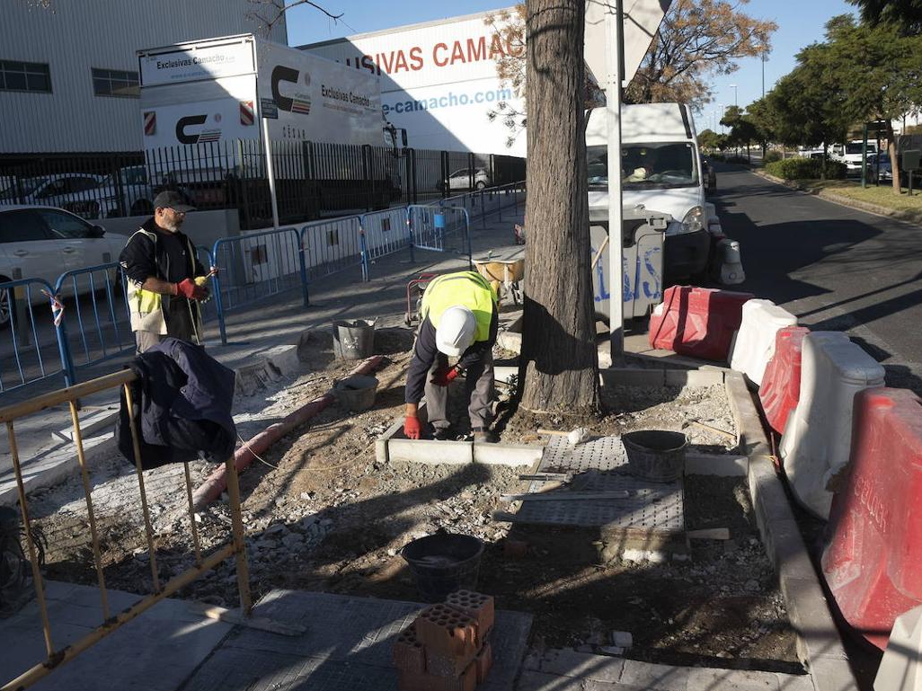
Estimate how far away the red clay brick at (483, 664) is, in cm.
315.0
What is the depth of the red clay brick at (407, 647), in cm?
307.0
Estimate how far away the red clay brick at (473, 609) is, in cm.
321.1
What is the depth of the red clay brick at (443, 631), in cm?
300.6
